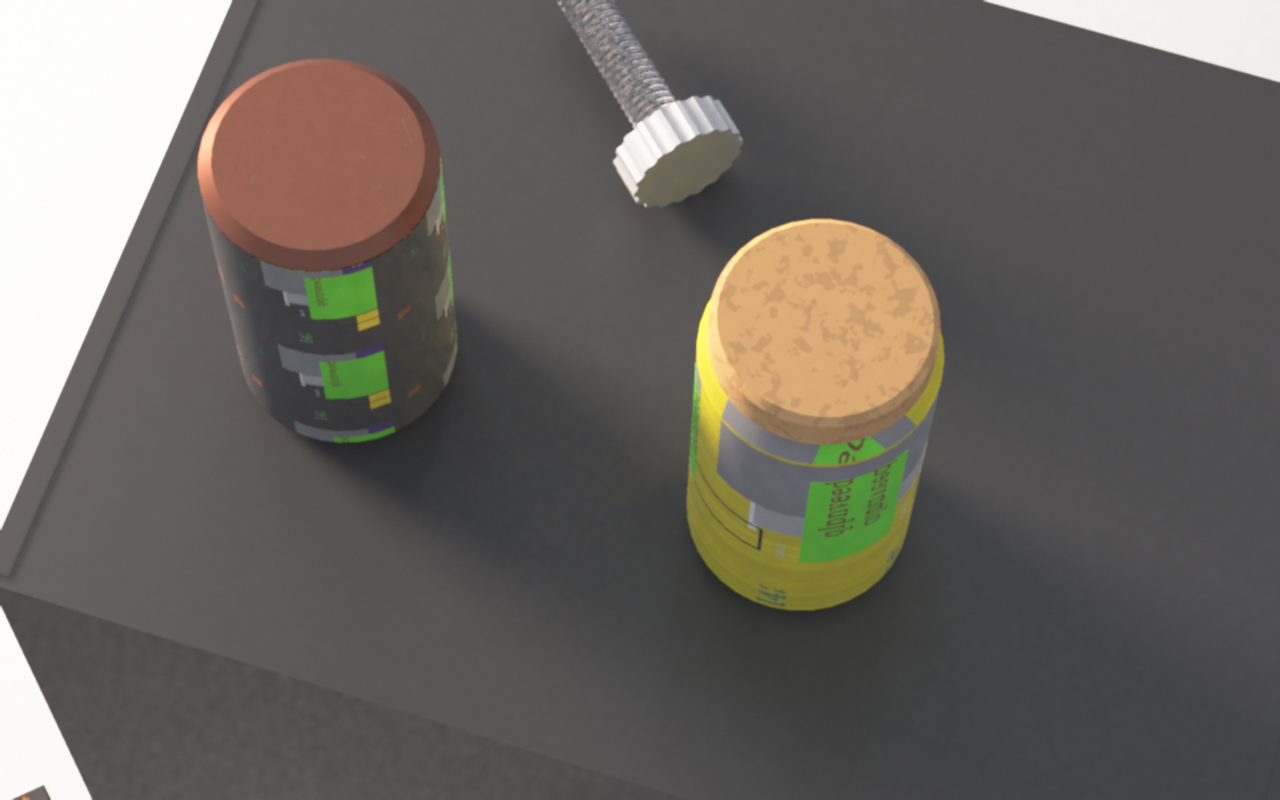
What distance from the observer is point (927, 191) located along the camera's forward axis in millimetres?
1001

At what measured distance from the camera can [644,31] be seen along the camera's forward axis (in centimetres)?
102.4

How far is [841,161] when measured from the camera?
3.297ft

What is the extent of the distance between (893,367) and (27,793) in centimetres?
70.3

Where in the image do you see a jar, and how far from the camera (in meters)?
[811,412], 0.822 meters

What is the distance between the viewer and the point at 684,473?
95.9cm

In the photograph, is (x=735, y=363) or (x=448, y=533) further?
(x=448, y=533)

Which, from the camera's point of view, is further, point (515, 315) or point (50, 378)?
point (50, 378)

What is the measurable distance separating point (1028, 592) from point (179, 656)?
0.830ft

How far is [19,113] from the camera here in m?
1.615

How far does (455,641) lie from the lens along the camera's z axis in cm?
93.6

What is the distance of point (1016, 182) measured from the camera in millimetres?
1003

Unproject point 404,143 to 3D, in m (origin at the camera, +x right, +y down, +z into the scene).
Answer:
(-0.064, -0.070, 0.866)

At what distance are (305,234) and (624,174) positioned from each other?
0.153 metres

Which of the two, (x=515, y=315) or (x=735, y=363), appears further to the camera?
(x=515, y=315)

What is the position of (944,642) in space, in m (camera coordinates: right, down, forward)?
(0.090, 0.071, 0.938)

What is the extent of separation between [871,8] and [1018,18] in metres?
0.050

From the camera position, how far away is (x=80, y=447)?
3.152ft
